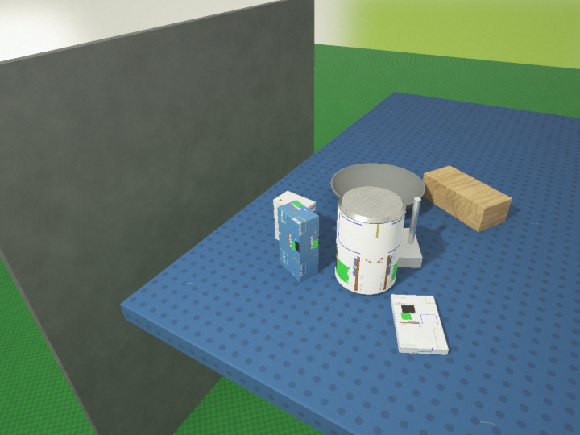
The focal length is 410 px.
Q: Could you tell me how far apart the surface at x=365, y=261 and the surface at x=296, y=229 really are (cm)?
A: 8.5
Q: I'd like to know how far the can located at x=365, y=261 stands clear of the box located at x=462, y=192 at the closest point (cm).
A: 15.6
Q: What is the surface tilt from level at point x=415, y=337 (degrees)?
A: 0
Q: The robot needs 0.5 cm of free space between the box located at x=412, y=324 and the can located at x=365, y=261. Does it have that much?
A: yes
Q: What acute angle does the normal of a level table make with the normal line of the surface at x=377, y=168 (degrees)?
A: 61
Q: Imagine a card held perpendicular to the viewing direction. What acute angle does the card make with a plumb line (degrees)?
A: 34
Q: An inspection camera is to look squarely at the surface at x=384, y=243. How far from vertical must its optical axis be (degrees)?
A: 90
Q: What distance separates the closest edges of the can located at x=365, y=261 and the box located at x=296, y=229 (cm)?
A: 2.1
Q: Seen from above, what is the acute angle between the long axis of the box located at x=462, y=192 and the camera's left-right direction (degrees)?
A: 63
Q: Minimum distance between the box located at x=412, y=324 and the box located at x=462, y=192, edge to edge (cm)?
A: 16.7
